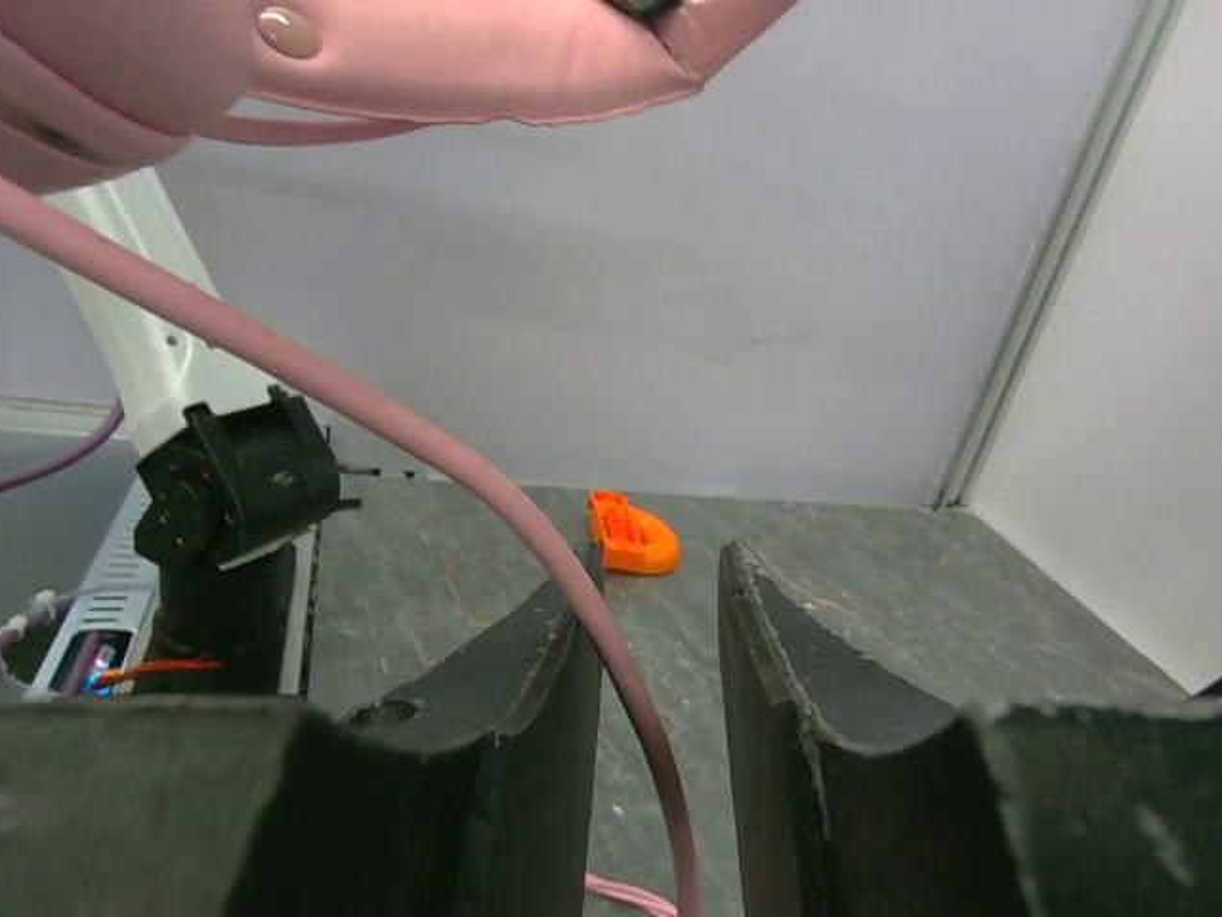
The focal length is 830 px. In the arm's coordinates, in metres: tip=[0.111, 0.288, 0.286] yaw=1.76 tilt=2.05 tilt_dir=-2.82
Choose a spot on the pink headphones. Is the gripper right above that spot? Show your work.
Pink headphones: pixel (321, 52)
Spot straight below the gripper: below the picture
Offset right in the picture: about -0.088 m
Offset up in the picture: about 0.051 m
Picture right, in the arm's axes = (cos(yaw), sin(yaw)) = (cos(1.76), sin(1.76)) = (-0.188, 0.982)
Picture up, in the arm's axes = (-sin(yaw), cos(yaw)) = (-0.982, -0.188)
Move = offset right * picture right + offset up * picture up = -0.088 * (-0.188, 0.982) + 0.051 * (-0.982, -0.188) = (-0.034, -0.096) m
New position = tip + move = (0.111, 0.288) + (-0.034, -0.096) = (0.077, 0.192) m
Length of the move = sqrt((-0.034)^2 + (-0.096)^2) = 0.102 m
Lined up (within 0.02 m)? 0.102 >= 0.02, so no
